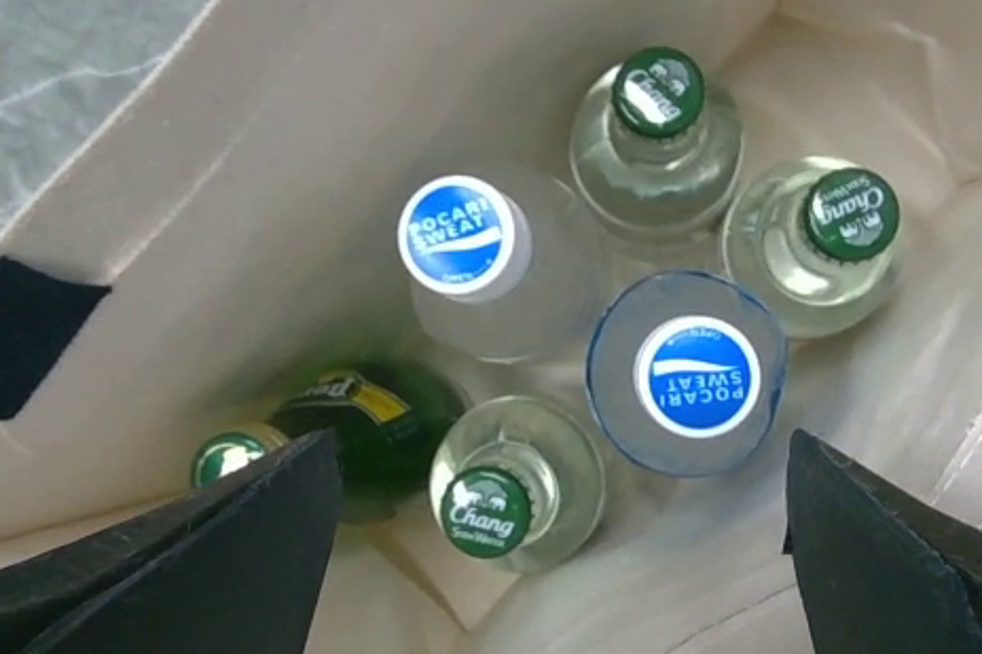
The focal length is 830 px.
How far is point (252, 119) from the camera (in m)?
0.181
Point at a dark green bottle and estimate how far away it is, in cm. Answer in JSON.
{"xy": [390, 415], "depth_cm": 30.5}
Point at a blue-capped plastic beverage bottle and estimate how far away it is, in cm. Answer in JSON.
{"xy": [686, 362], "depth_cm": 20.0}
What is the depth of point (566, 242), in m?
0.243
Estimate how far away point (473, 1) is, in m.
0.214
